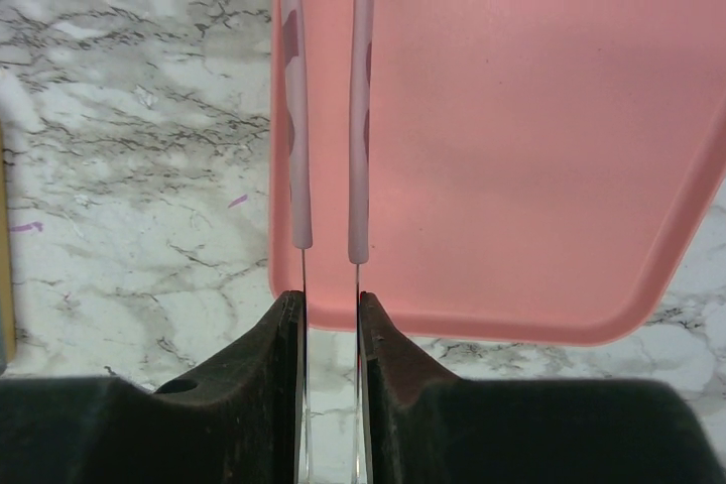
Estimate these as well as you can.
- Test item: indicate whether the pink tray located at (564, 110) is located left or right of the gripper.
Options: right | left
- right
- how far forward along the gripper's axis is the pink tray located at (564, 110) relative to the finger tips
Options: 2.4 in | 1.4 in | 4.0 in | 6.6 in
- 4.0 in
